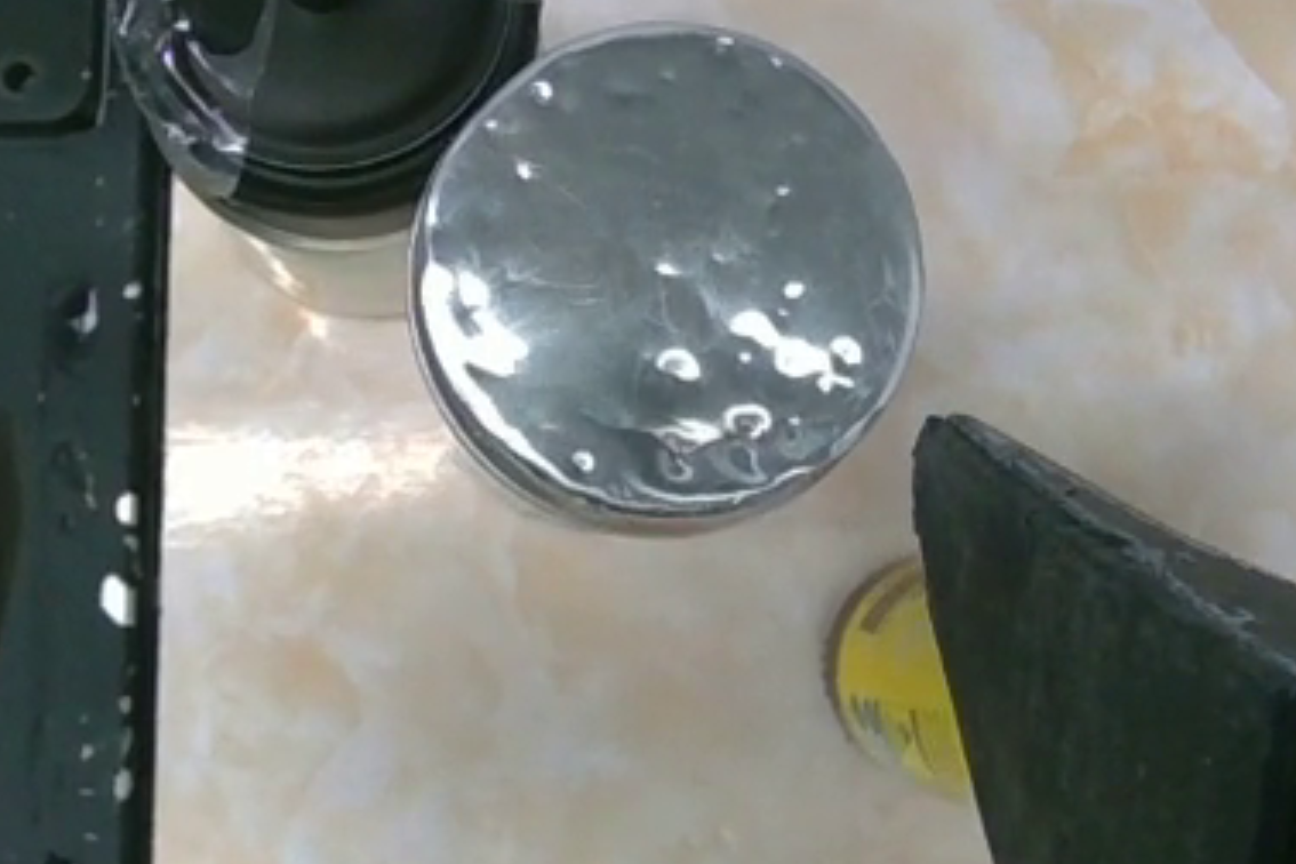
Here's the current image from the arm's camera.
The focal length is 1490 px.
Query: For the small yellow bottle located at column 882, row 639, the stationary target, which direction must the shiny metal lid be moved horizontally in the image?
Result: Right.
Query: Considering the gripper fingers open to 9.4 centimetres, is the shiny metal lid narrow enough to fit between them? Reply YES or NO.
Result: YES.
Query: Quick one: is the shiny metal lid farther from the lens than the small yellow bottle, or closer?
Result: Closer.
Query: Does the small yellow bottle need to move down or up in the image so that it reaches the shiny metal lid?
Result: Up.
